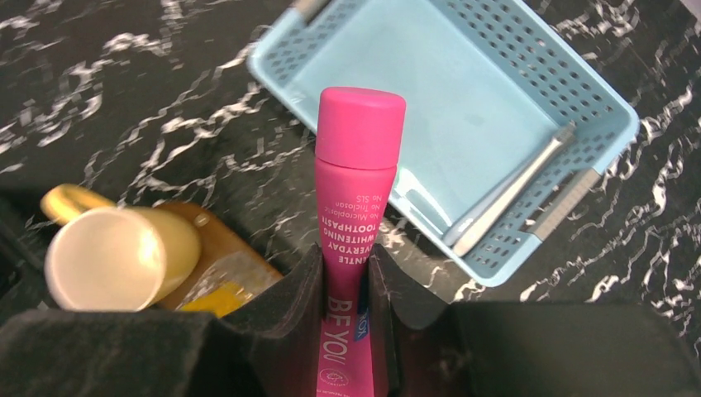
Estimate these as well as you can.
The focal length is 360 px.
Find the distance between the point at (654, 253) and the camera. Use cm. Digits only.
40.0

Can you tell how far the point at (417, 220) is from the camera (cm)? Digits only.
30.7

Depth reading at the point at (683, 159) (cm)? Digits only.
40.4

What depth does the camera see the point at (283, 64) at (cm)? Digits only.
34.8

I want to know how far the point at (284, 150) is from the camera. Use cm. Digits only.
38.8

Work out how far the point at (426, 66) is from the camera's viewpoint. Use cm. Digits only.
39.2

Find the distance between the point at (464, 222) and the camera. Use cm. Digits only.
38.4

